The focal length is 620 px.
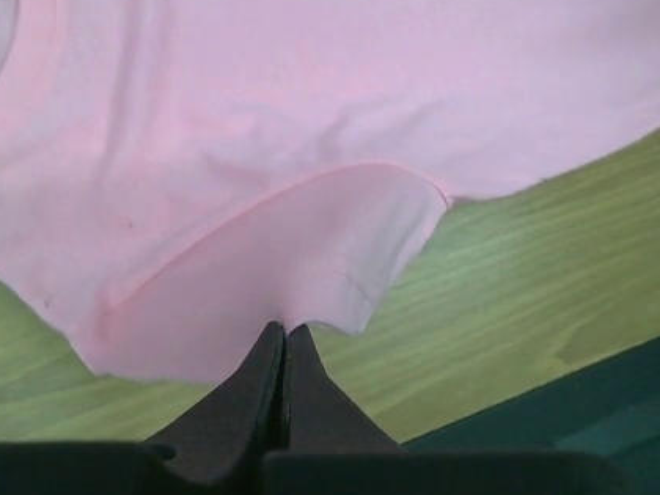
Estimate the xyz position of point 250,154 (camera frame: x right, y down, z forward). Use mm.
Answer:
(-41, -48, 319)

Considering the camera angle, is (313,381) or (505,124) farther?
(505,124)

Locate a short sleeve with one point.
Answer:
(275, 269)

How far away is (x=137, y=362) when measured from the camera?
309 mm

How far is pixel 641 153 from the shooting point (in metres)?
0.404

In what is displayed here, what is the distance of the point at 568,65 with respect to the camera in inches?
14.38

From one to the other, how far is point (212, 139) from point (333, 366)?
143 millimetres

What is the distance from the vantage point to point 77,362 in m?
0.307

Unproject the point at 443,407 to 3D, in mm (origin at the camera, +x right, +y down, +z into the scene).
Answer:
(69, 98, 375)

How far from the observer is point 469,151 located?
13.97 inches

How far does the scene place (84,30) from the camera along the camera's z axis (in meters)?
0.292

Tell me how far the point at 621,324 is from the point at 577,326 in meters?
0.035

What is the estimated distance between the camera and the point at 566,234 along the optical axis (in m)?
0.391

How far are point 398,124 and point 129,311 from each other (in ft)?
0.572

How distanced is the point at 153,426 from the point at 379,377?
0.427ft

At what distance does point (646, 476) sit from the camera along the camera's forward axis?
0.427 m

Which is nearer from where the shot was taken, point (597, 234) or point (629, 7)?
point (629, 7)

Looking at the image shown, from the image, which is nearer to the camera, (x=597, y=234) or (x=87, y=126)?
(x=87, y=126)
